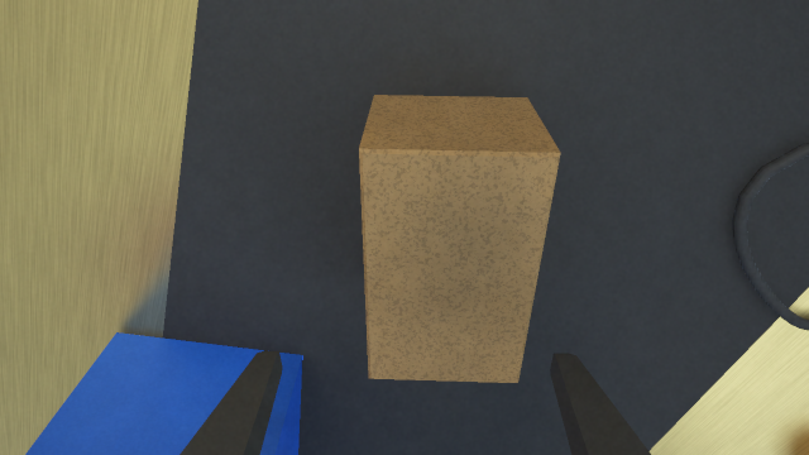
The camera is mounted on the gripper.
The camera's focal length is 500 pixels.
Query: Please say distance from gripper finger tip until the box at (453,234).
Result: 3.4 cm.
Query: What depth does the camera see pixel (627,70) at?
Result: 13.4 cm.
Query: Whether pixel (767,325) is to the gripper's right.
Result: Yes.
